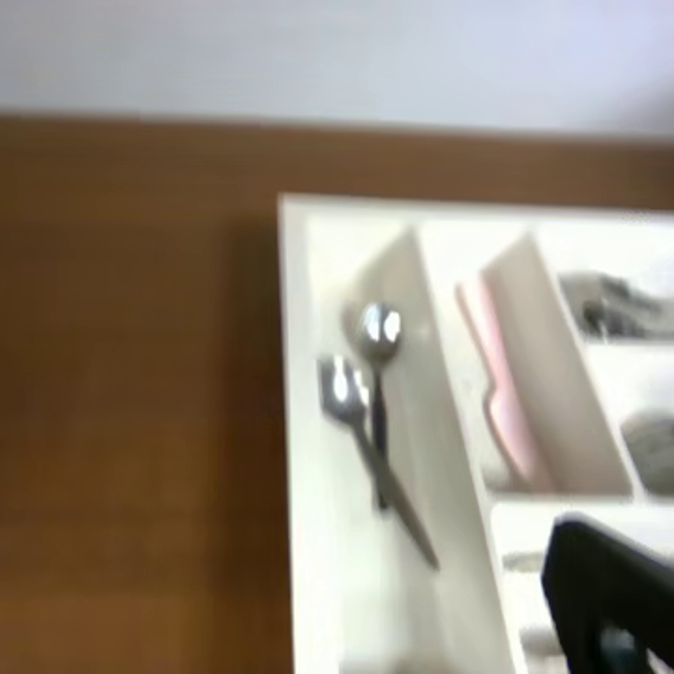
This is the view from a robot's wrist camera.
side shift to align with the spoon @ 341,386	Right: 4.7 cm.
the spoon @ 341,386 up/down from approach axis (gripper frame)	Down: 11.3 cm.
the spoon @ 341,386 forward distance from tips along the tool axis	24.1 cm.
